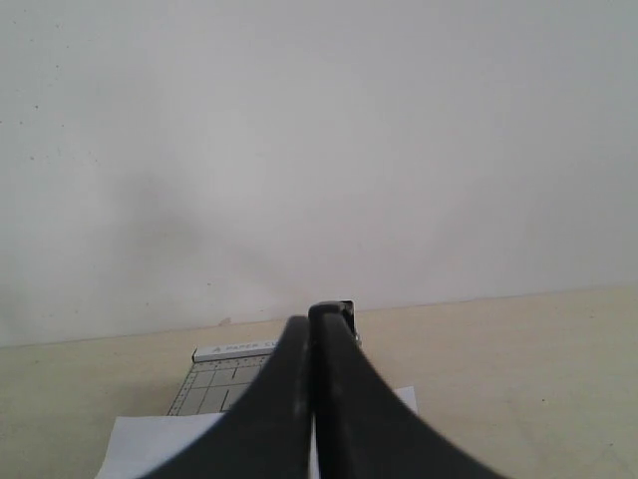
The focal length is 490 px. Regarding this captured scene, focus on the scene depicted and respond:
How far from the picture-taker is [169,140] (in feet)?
2.086

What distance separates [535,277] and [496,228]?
90mm

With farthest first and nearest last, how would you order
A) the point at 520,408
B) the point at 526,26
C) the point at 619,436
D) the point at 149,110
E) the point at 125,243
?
1. the point at 125,243
2. the point at 149,110
3. the point at 526,26
4. the point at 520,408
5. the point at 619,436

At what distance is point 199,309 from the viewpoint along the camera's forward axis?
0.711m

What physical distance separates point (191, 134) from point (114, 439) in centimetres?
36.0

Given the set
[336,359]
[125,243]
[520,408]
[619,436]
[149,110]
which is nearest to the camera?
[336,359]

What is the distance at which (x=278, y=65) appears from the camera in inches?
23.46

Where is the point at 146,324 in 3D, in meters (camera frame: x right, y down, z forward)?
(-0.252, 0.156, 0.725)

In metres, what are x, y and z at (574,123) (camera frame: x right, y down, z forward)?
(0.307, -0.114, 0.592)

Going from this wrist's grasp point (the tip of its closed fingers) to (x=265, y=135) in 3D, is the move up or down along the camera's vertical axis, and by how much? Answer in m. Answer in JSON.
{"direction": "up", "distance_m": 0.138}

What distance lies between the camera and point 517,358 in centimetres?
53.4

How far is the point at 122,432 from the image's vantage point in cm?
44.0

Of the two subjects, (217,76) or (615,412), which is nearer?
(615,412)

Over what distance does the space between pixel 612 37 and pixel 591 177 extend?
16.2cm

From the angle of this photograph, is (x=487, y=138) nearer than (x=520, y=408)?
No

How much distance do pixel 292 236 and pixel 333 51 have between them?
0.242m

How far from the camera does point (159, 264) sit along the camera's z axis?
69.3 centimetres

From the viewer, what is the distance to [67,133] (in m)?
0.644

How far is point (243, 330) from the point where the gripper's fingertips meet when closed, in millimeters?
590

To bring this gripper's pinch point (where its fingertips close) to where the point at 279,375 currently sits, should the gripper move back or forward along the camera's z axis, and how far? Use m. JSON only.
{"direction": "back", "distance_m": 0.033}

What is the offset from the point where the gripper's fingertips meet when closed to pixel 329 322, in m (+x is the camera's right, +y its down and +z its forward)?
(0.003, -0.008, -0.009)

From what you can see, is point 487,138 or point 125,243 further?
point 125,243

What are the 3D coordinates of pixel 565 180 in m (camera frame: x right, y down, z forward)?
(0.307, -0.048, 0.614)

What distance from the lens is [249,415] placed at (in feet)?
0.244

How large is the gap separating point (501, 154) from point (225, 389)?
0.422 m

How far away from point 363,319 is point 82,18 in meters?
0.516

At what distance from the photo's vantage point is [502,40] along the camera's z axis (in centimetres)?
56.9
